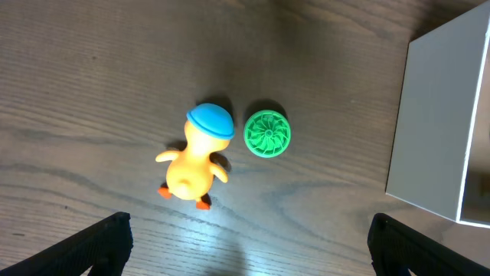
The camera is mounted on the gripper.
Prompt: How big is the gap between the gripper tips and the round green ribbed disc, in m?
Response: 0.180

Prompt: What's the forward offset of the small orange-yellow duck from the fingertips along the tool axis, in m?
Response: 0.142

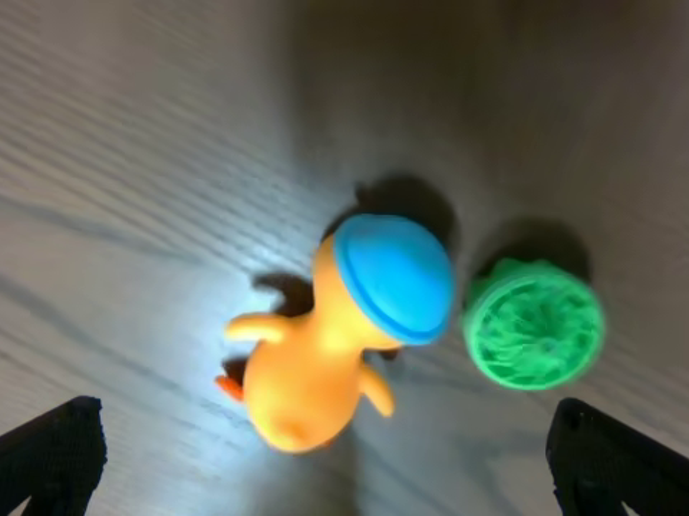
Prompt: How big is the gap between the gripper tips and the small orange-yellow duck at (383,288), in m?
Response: 0.071

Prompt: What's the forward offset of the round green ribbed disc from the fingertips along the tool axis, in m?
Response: 0.081

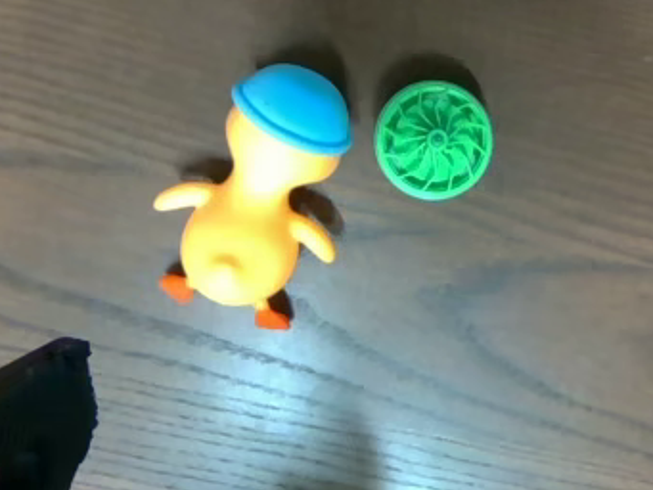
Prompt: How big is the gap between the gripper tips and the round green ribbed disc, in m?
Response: 0.181

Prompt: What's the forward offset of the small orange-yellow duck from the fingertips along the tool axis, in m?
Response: 0.142

